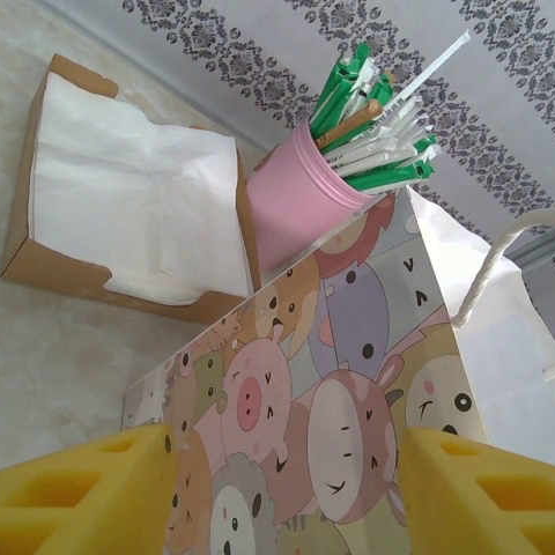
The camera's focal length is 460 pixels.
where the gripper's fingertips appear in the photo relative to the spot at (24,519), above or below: Above.
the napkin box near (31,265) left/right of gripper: Left.
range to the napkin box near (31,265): 12 inches.
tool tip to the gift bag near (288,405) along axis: 3 inches.
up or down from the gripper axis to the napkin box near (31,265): Down.
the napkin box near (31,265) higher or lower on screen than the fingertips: Higher.
